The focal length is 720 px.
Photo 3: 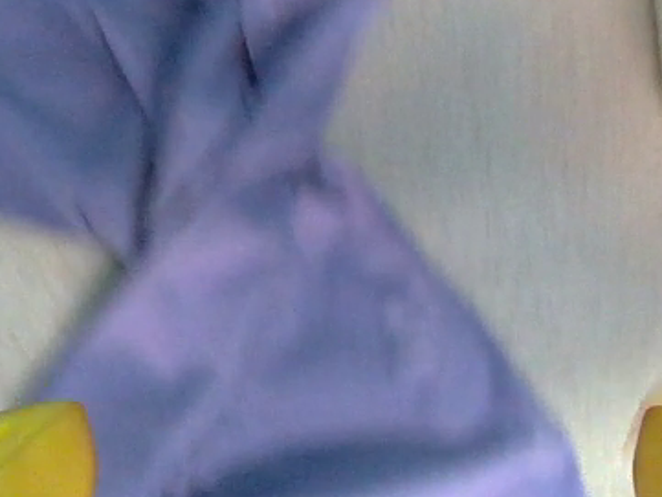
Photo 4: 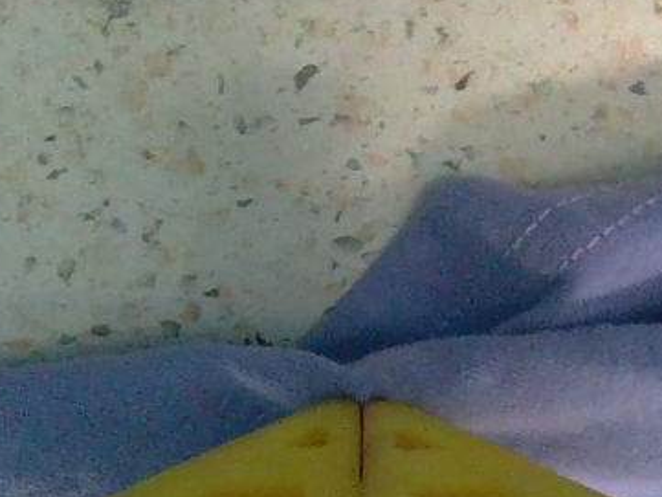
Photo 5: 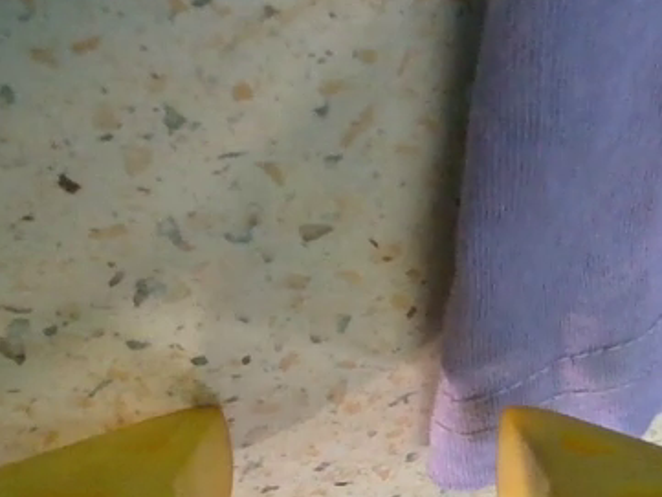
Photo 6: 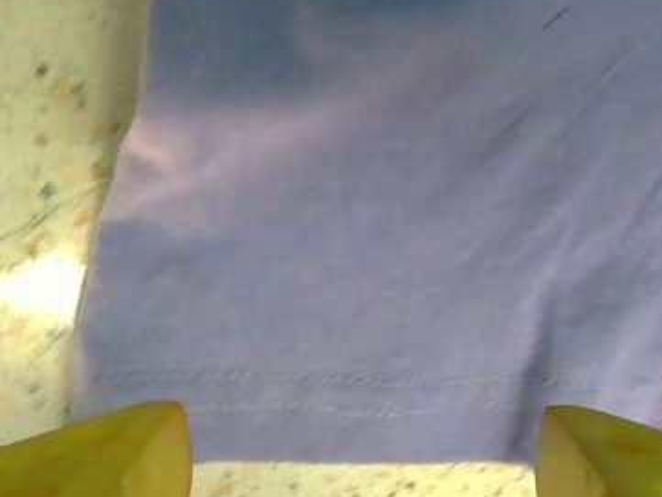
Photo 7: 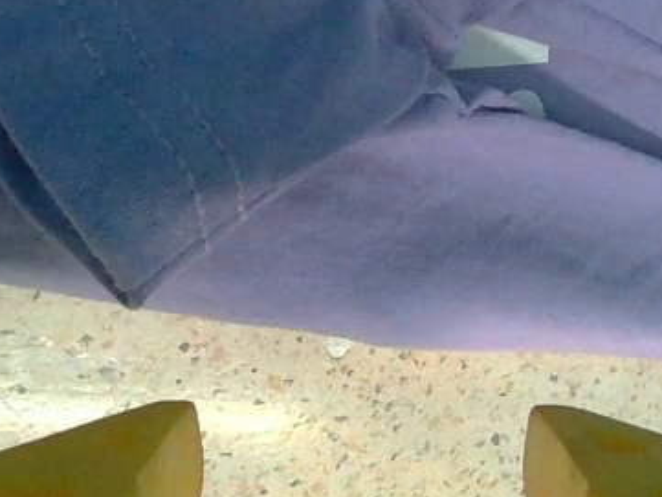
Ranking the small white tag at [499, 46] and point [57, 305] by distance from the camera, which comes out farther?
The small white tag at [499, 46].
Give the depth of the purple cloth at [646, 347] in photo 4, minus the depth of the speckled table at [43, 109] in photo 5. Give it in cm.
3.8 centimetres.
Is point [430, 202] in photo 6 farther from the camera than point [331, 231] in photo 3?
No.
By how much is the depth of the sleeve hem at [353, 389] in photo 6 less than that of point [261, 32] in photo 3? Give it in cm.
19.1 centimetres.
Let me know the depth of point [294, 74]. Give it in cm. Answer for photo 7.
Approx. 13.2 centimetres.
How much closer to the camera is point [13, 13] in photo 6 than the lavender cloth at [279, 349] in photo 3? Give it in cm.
26.2 centimetres.
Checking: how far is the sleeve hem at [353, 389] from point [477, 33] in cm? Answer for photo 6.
Approx. 7.8 centimetres.
